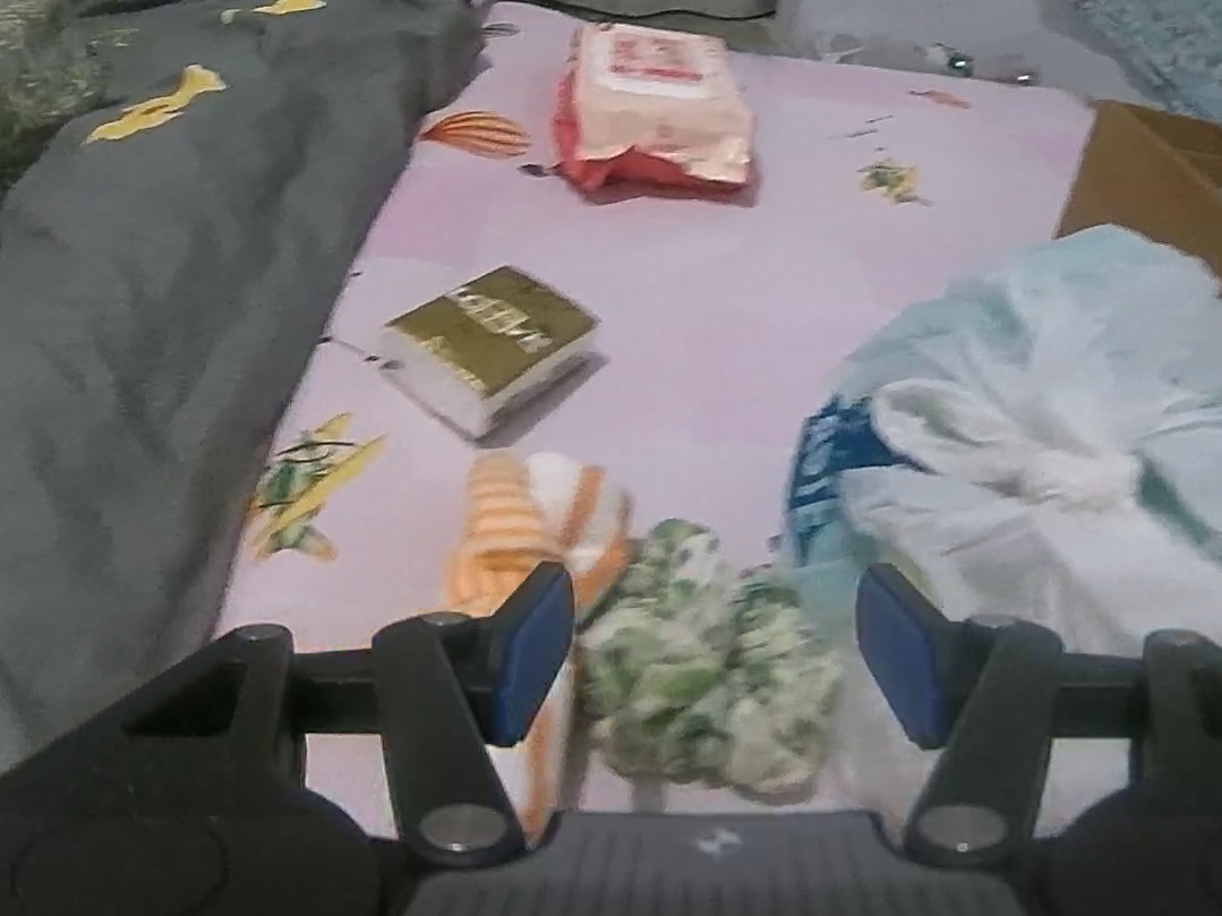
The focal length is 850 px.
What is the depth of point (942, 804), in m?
0.06
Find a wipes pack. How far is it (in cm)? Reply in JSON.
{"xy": [657, 105], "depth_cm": 46.9}
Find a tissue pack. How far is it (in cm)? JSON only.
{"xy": [489, 343], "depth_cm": 31.4}
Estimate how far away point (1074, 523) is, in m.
0.21
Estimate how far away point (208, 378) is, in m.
0.28
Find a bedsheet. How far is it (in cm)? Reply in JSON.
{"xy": [708, 292], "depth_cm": 41.6}
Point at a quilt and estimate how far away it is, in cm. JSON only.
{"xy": [85, 292], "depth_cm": 26.0}
